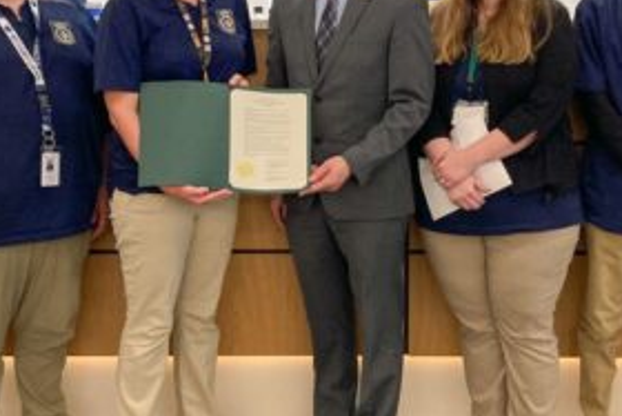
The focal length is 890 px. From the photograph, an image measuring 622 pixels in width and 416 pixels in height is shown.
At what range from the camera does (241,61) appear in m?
2.40

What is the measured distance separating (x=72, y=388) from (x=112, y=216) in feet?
2.25

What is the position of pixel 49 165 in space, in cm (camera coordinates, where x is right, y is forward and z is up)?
(-68, 236, 11)

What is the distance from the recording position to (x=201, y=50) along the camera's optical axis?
231 cm

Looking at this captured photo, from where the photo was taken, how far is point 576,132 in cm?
261

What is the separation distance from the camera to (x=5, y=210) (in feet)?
7.74

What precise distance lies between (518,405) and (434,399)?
1.29 feet

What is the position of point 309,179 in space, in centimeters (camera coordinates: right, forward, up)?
(0, 228, 8)

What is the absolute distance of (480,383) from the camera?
8.41ft

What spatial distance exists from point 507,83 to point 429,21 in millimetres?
259

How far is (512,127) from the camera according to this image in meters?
2.25

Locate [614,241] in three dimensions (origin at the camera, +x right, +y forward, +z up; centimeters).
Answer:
(84, 248, -9)

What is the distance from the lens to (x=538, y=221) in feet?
7.64

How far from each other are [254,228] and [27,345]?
725 millimetres

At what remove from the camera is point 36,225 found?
240cm

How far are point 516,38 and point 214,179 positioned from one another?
0.85 m

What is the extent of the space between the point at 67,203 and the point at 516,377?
1.31m

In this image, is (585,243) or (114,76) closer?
(114,76)

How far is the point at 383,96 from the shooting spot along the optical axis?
7.49 feet
